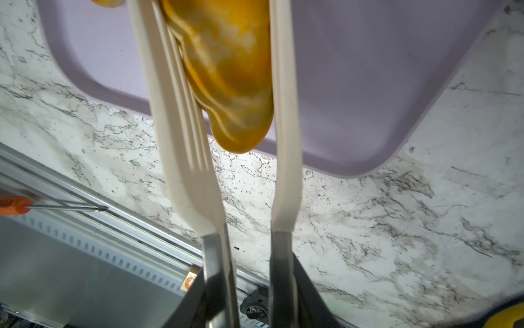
> How far must you still advance to be level with the lavender tray at <397, 85>?
roughly 7.1 cm
> camera view, up or down, to get the fingers pointed at the lavender tray at <397, 85>
up
> The gripper must shift which way to line up with the lavender tray at <397, 85>, left or right?
right
